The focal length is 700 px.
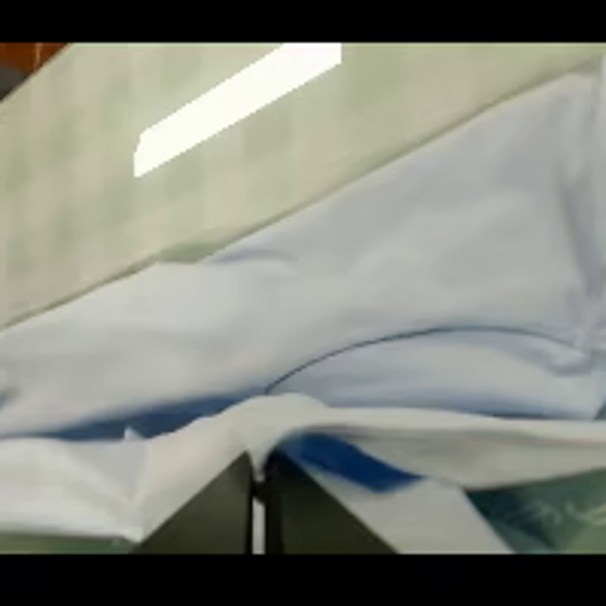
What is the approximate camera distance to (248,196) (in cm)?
44.6

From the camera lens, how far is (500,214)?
1.123 ft

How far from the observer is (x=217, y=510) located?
0.149m

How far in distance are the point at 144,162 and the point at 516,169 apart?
28.6 cm

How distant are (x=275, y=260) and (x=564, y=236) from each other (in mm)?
166

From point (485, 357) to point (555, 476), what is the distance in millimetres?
61

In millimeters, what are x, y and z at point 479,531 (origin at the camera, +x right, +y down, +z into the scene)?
(81, 105, 322)

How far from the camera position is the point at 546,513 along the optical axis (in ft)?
1.010

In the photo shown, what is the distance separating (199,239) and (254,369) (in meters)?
0.111

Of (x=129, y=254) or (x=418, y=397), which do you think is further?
(x=129, y=254)

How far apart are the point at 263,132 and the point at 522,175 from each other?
0.172 m

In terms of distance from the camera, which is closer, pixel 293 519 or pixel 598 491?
pixel 293 519

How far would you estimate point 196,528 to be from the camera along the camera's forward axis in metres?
0.138

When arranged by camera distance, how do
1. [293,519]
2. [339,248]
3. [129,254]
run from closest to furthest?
[293,519] < [339,248] < [129,254]

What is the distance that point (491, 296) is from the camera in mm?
337

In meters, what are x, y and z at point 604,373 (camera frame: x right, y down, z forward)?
(0.126, 0.030, 0.302)

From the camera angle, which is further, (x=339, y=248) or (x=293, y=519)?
(x=339, y=248)

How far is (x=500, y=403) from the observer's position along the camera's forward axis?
32.3cm

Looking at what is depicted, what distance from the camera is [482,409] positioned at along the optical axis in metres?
0.329

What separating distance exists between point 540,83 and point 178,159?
9.93 inches

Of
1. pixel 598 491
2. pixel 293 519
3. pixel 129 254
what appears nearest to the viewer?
pixel 293 519

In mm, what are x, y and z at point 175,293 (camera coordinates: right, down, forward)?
(-85, -6, 460)

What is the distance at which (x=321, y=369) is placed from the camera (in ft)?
1.254
